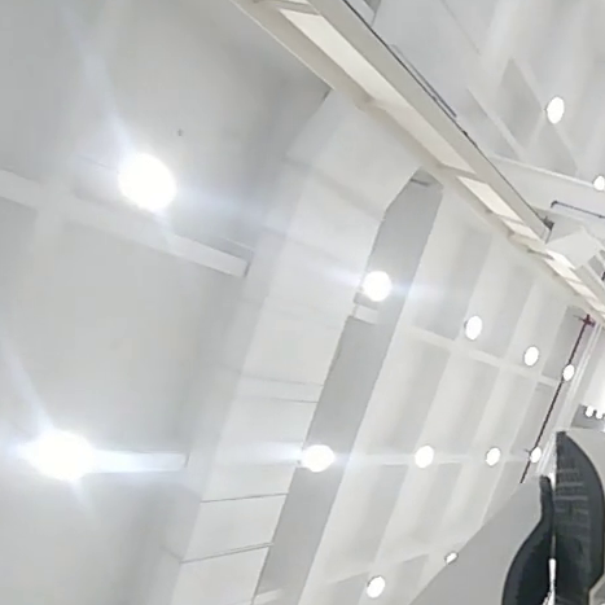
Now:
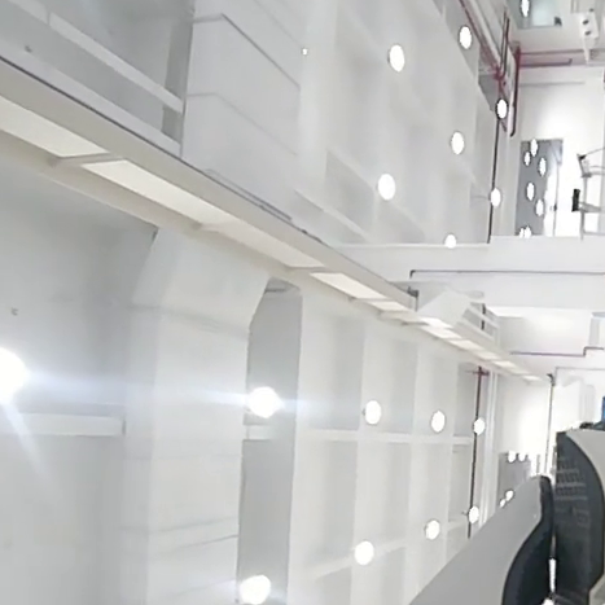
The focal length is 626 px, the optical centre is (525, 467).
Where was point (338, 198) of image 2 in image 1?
[506, 108]
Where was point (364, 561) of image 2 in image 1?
[422, 464]
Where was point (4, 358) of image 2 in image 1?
[160, 173]
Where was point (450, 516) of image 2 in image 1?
[513, 449]
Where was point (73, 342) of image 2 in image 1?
[223, 178]
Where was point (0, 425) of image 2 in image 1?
[139, 235]
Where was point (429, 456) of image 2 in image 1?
[512, 386]
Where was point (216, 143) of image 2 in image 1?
[409, 21]
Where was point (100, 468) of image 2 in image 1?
[213, 304]
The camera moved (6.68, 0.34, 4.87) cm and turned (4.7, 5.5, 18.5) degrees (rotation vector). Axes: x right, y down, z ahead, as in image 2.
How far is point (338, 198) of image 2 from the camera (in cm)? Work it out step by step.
Same point in image 1: (506, 108)
Lens distortion: small
Corrected for the turn = (506, 108) rotated by (-4.7, -5.5, -18.5) degrees = (346, 201)
Shift in x = 346 - 338 = 8 px, too small to triangulate
Depth ≈ 500.6 cm
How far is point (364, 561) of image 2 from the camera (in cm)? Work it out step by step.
Same point in image 1: (422, 464)
Lens distortion: small
Corrected for the turn = (422, 464) rotated by (-4.7, -5.5, -18.5) degrees = (372, 559)
Shift in x = 372 - 364 = 8 px, too small to triangulate
Depth ≈ 583.7 cm
